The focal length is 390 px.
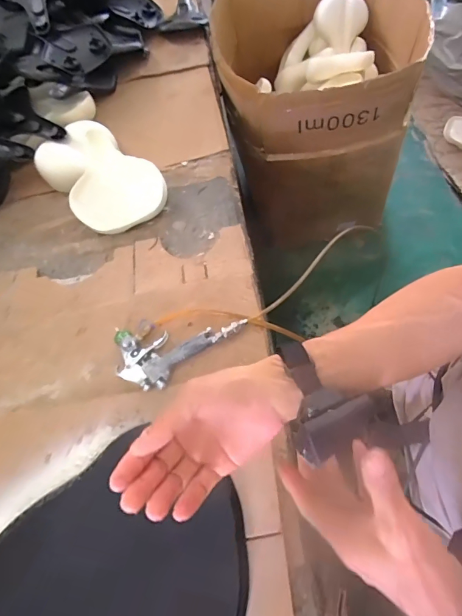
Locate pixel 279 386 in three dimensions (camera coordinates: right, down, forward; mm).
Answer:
(46, 65, 354)

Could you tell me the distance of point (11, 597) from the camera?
0.64 m

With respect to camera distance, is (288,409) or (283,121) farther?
(283,121)

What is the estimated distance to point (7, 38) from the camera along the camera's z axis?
3.576 feet

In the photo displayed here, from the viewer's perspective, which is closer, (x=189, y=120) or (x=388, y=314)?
(x=388, y=314)

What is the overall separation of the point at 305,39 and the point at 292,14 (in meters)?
0.12

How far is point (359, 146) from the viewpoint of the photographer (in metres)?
1.08

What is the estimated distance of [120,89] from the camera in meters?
1.15

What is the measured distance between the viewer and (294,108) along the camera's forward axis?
3.095 feet

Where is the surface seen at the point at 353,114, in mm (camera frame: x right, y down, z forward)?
(342, -541, 962)

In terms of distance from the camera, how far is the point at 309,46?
4.372ft

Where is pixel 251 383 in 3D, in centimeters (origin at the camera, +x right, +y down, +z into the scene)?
(2.2, 6.2, 35.4)

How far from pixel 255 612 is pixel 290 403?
46.9 cm

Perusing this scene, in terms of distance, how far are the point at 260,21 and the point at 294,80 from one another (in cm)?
26.3

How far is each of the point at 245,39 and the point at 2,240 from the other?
1.12 m

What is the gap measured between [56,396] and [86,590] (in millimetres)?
287

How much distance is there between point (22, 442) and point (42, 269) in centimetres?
35.1

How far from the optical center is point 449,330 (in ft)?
1.15

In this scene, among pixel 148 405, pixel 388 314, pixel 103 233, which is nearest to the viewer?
pixel 388 314

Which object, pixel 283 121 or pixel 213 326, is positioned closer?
pixel 213 326

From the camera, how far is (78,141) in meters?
0.97

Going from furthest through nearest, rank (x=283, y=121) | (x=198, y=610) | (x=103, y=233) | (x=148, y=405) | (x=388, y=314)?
(x=283, y=121) > (x=103, y=233) > (x=148, y=405) > (x=198, y=610) > (x=388, y=314)

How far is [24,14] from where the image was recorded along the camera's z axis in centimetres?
111.5
